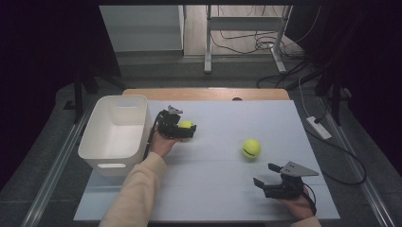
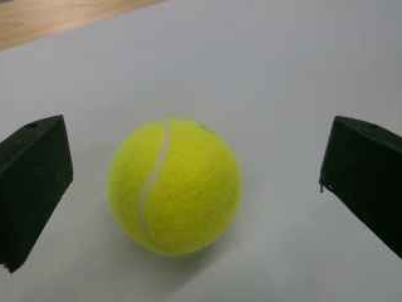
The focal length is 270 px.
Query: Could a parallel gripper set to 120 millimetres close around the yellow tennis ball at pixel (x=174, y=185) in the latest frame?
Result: Yes
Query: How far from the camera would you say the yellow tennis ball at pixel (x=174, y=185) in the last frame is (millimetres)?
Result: 108 millimetres
